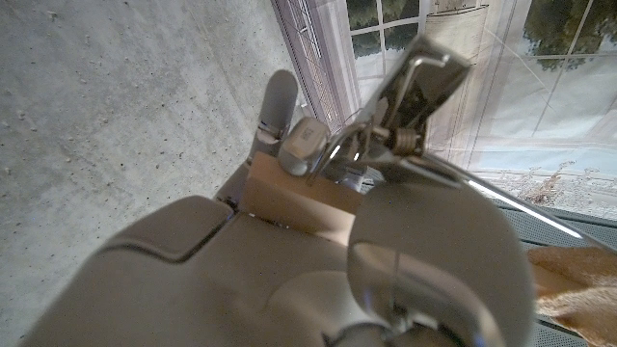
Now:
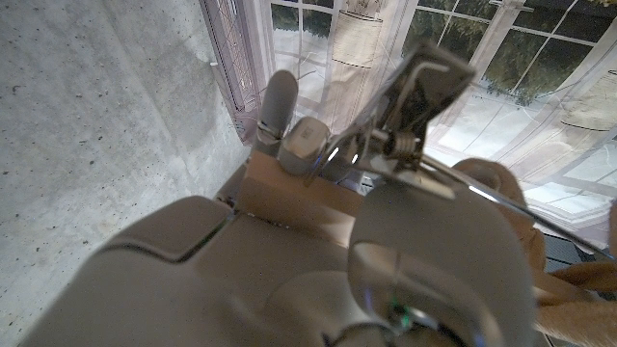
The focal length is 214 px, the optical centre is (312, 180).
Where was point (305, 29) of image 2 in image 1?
[388, 47]
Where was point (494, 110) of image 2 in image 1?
out of view
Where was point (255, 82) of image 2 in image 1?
[341, 112]
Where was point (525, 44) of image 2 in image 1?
out of view
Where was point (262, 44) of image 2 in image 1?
[345, 76]
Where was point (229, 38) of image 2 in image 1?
[316, 78]
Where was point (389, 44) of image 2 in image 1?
[502, 28]
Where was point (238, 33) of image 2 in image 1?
[323, 72]
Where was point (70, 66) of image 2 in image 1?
[209, 131]
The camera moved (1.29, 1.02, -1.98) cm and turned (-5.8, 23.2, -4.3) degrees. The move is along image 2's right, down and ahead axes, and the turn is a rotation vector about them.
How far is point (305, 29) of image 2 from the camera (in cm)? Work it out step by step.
Same point in image 1: (388, 47)
Lens distortion: small, but non-square pixels can throw off triangulation
Depth ≈ 59.1 cm
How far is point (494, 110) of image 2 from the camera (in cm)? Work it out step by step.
Same point in image 1: out of view, so can't triangulate
Depth ≈ 53.1 cm
